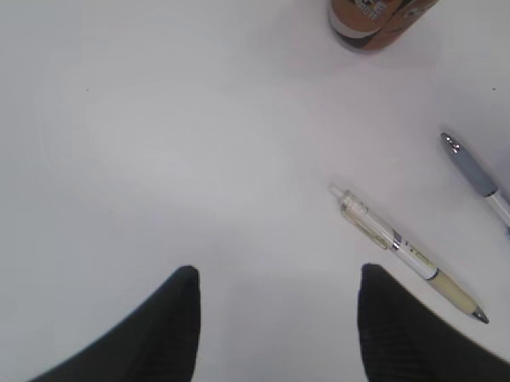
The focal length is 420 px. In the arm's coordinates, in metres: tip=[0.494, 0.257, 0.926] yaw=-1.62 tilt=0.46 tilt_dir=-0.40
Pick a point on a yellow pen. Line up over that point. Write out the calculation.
Yellow pen: at (409, 259)
Spot straight below the gripper: (236, 247)
Gap right in the image ≈ 0.119 m
Gap up in the image ≈ -0.008 m
Image right, in the arm's axes = (cos(yaw), sin(yaw)) = (cos(-1.62), sin(-1.62)) = (-0.049, -0.999)
Image up, in the arm's axes = (-sin(yaw), cos(yaw)) = (0.999, -0.049)
Move = gap right × image right + gap up × image up = 0.119 × (-0.049, -0.999) + (-0.008) × (0.999, -0.049) = (-0.014, -0.118) m
New position = tip + move = (0.494, 0.257) + (-0.014, -0.118) = (0.480, 0.139) m
Distance to move = √((-0.014)² + (-0.118)²) = 0.119 m
Lined up already (within 0.02 m)? 0.119 ≥ 0.02, so no
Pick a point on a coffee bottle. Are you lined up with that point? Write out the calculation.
Coffee bottle: at (379, 15)
Spot straight below the gripper: (236, 247)
Gap right in the image ≈ 0.078 m
Gap up in the image ≈ 0.140 m
Image right, in the arm's axes = (cos(yaw), sin(yaw)) = (cos(-1.62), sin(-1.62)) = (-0.049, -0.999)
Image up, in the arm's axes = (-sin(yaw), cos(yaw)) = (0.999, -0.049)
Move = gap right × image right + gap up × image up = 0.078 × (-0.049, -0.999) + 0.140 × (0.999, -0.049) = (0.136, -0.085) m
New position = tip + move = (0.494, 0.257) + (0.136, -0.085) = (0.630, 0.172) m
Distance to move = √(0.136² + (-0.085)²) = 0.160 m
Lined up (within 0.02 m)? 0.160 ≥ 0.02, so no
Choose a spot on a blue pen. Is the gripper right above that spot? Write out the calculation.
Blue pen: at (498, 200)
Spot straight below the gripper: (236, 247)
Gap right in the image ≈ 0.188 m
Gap up in the image ≈ 0.034 m
Image right, in the arm's axes = (cos(yaw), sin(yaw)) = (cos(-1.62), sin(-1.62)) = (-0.049, -0.999)
Image up, in the arm's axes = (-sin(yaw), cos(yaw)) = (0.999, -0.049)
Move = gap right × image right + gap up × image up = 0.188 × (-0.049, -0.999) + 0.034 × (0.999, -0.049) = (0.025, -0.189) m
New position = tip + move = (0.494, 0.257) + (0.025, -0.189) = (0.519, 0.068) m
Distance to move = √(0.025² + (-0.189)²) = 0.191 m
Lined up (within 0.02 m)? 0.191 ≥ 0.02, so no
